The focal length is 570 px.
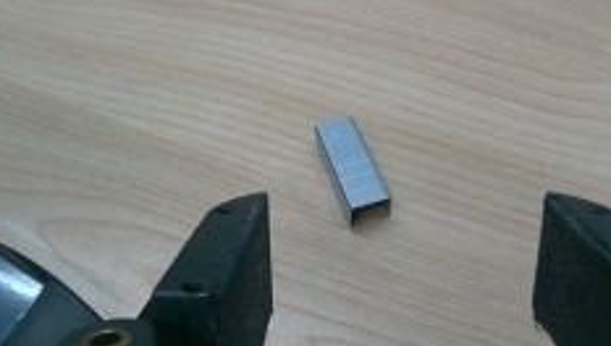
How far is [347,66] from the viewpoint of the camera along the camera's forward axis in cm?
21.2

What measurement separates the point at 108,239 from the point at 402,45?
0.412 ft

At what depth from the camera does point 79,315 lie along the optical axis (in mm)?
142

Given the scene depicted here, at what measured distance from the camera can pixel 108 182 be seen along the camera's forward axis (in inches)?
7.28

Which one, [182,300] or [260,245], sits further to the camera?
[260,245]

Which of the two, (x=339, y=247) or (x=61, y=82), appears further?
(x=61, y=82)

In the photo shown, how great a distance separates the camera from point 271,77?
0.692 ft

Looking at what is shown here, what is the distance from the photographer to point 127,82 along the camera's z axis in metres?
0.214

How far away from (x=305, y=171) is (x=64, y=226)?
7.4 centimetres

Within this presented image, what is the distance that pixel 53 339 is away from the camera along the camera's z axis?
138 millimetres

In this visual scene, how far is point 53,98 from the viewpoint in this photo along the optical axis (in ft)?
0.692

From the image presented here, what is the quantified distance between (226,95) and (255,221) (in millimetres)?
122

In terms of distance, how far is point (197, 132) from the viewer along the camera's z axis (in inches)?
7.72

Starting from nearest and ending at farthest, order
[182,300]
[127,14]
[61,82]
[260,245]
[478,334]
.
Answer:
[182,300], [260,245], [478,334], [61,82], [127,14]

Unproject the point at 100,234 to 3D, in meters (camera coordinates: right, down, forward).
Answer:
(-0.059, 0.018, 0.172)

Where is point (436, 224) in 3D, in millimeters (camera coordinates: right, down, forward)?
(39, 15, 166)

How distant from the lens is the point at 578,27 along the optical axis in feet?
0.721

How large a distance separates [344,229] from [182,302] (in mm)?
102

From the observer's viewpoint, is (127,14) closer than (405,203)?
No

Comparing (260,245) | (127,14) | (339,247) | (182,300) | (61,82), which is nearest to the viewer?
(182,300)

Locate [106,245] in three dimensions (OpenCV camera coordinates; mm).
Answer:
(-57, 21, 170)

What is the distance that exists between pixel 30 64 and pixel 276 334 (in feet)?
0.479

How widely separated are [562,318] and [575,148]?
10.9 cm
